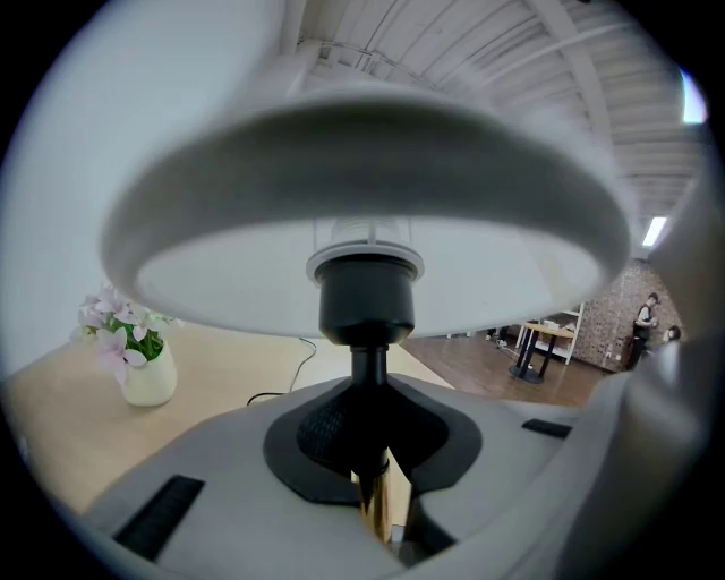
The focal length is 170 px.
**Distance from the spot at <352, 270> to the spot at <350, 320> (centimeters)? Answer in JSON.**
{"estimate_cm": 2}

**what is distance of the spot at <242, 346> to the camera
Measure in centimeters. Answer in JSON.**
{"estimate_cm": 41}

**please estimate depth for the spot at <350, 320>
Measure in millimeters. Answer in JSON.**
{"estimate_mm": 74}

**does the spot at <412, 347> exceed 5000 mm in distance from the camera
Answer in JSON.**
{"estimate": false}

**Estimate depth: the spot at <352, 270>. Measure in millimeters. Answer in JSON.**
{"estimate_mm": 80}

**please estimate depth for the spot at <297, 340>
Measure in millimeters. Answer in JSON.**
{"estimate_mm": 534}

